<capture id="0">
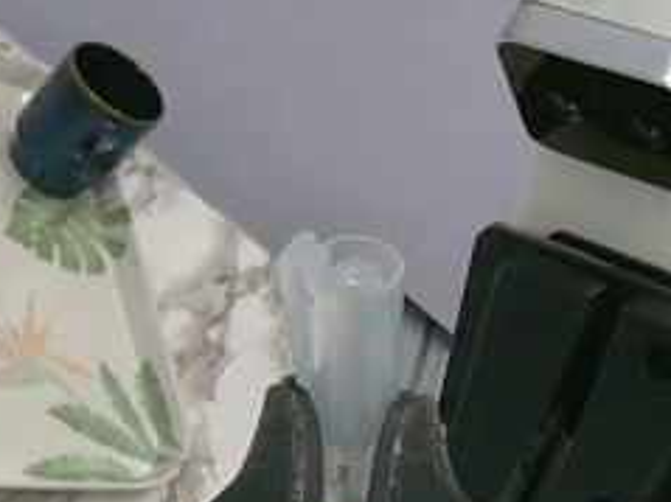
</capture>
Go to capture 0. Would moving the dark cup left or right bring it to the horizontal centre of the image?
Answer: Right.
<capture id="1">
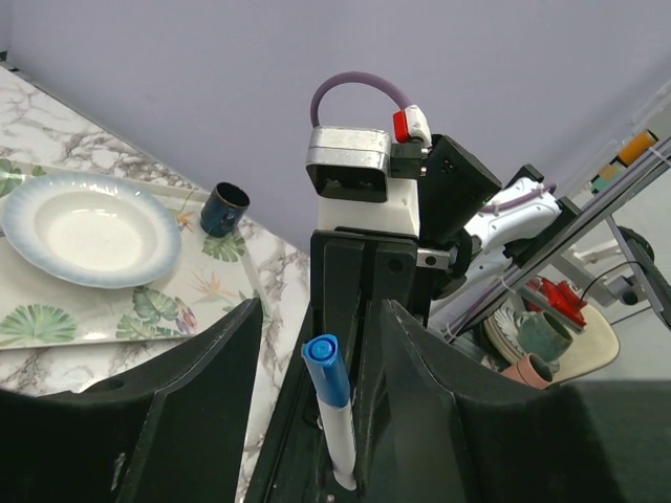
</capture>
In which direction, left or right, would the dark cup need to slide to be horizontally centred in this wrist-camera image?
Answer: Right.
